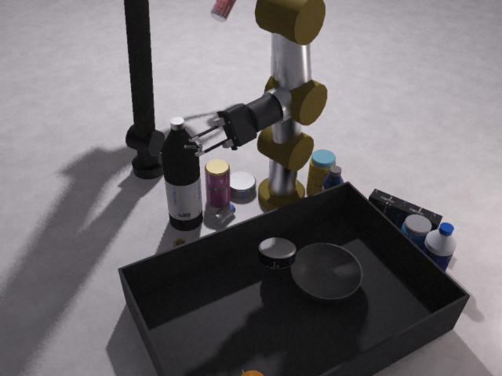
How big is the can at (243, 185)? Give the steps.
Real size ≈ 7.1 cm
Endpoints: (230, 185), (256, 185)
Size in pixels = 256 − 230 = 26 px
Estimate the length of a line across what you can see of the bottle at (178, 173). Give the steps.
Real size ≈ 8.5 cm
Endpoints: (163, 176), (199, 171)
Size in pixels = √((199 − 163)² + (176 − 171)²) = 36 px
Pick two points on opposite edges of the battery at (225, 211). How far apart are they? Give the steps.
Real size ≈ 6.9 cm
Endpoints: (213, 222), (233, 205)
Size in pixels = √((233 − 213)² + (222 − 205)²) = 26 px
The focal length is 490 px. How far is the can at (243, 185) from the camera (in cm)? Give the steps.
Distance from the camera = focal length × real size ÷ size in pixels = 490 × 7.1 ÷ 26 = 133.8 cm
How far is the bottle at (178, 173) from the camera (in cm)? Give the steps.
Distance from the camera = focal length × real size ÷ size in pixels = 490 × 8.5 ÷ 36 = 115.7 cm
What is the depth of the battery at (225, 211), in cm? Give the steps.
Distance from the camera = focal length × real size ÷ size in pixels = 490 × 6.9 ÷ 26 = 130.0 cm
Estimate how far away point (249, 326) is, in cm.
106.6
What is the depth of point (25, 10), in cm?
231.6
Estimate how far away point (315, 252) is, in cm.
118.5
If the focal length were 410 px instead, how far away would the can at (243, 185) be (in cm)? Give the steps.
Distance from the camera = focal length × real size ÷ size in pixels = 410 × 7.1 ÷ 26 = 112.0 cm
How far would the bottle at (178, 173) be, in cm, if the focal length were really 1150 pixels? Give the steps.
Distance from the camera = focal length × real size ÷ size in pixels = 1150 × 8.5 ÷ 36 = 271.5 cm
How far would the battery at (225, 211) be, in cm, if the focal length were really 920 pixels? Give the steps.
Distance from the camera = focal length × real size ÷ size in pixels = 920 × 6.9 ÷ 26 = 244.2 cm
